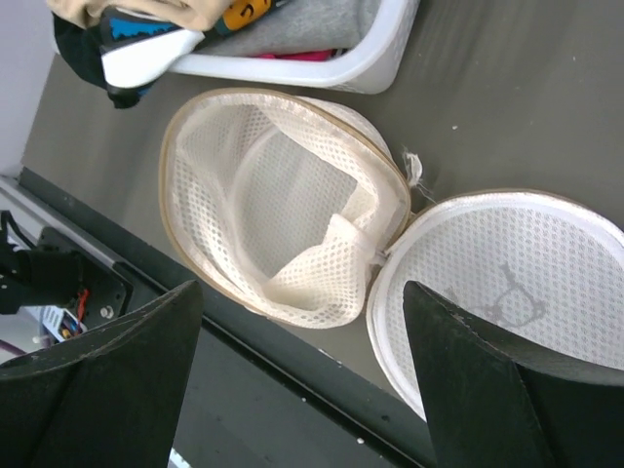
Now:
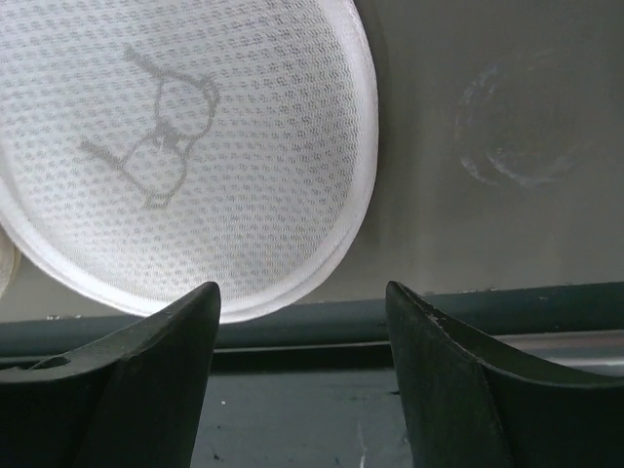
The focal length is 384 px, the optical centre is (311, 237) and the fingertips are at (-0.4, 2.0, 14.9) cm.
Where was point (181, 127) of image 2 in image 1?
[506, 314]
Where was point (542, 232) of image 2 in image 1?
out of view
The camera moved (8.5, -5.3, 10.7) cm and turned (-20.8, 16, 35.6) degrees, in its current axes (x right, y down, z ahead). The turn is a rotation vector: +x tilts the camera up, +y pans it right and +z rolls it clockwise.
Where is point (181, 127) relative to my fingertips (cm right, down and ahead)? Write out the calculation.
Match in image 1: (506, 314)
Lens distortion: small
With the camera's turn undone = (506, 314) rotated by (20.8, -16, -35.6) degrees = (362, 90)
Disparity in x = 362 - 181 = 181 px
Pixels from centre = 362 - 311 = 51 px
Depth = (focal length · move right - pixels from centre · move ahead) / disparity = (384 · 8.5 - 51 · 10.7) / 181 = (3264 - 545.7) / 181 = 2718.3 / 181 = 15.0 cm
Right of the camera = (x - centre x) · depth / focal length = (181 - 311) · 15.0 / 384 = -5.1 cm
Down from the camera = (y - centre y) · depth / focal length = (127 - 237) · 15.0 / 384 = -4.3 cm
From the fingertips = (right, down, depth) - fingertips = (-5.1, -4.3, 15.0) - (-0.4, 2.0, 14.9) = (-4.7, -6.3, 0.1) cm
Between the fingers? no
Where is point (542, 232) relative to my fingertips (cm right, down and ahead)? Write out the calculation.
Match in image 1: out of view, so can't triangulate
Depth ≈ 14.7 cm
Right of the camera ≈ 9.0 cm
Down from the camera ≈ -0.2 cm
From the fingertips = (right, down, depth) - fingertips = (9.0, -0.2, 14.7) - (-0.4, 2.0, 14.9) = (9.4, -2.2, -0.2) cm
Between the fingers? no
